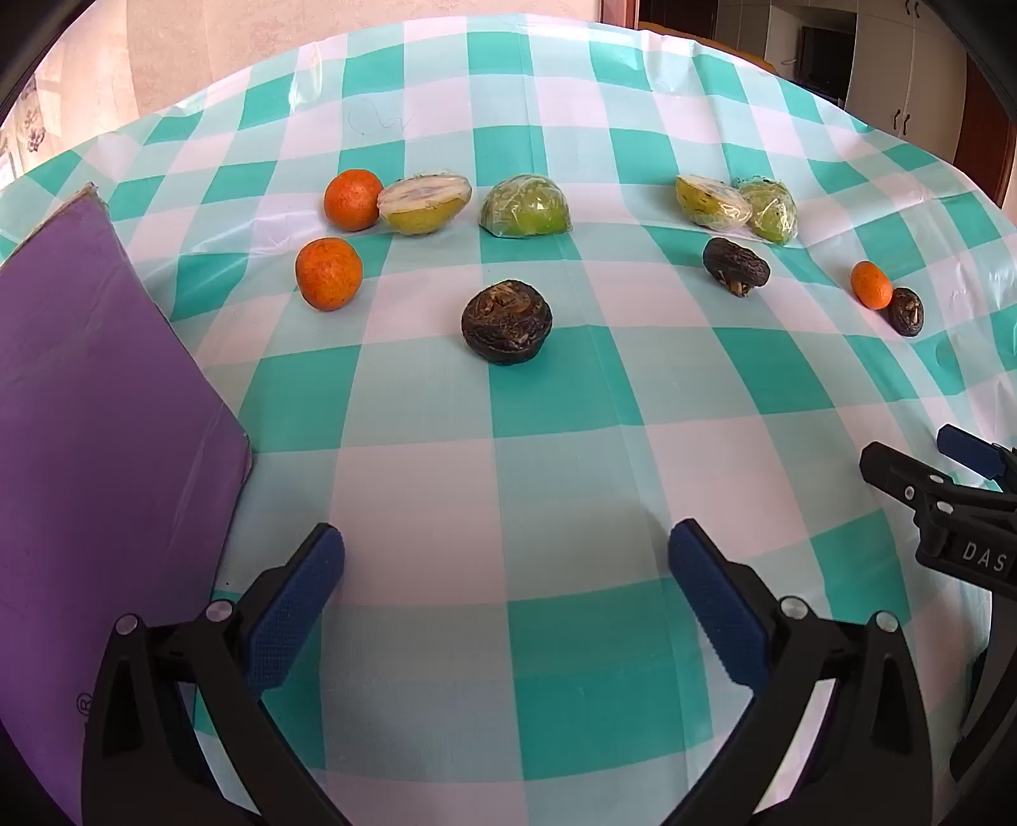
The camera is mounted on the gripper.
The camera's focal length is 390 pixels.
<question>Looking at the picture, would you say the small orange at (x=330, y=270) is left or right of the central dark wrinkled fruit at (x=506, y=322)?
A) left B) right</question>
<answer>A) left</answer>
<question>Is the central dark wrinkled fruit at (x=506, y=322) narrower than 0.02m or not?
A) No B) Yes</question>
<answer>A) No</answer>
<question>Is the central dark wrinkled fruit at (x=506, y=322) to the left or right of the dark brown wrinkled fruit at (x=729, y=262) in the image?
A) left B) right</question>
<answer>A) left</answer>
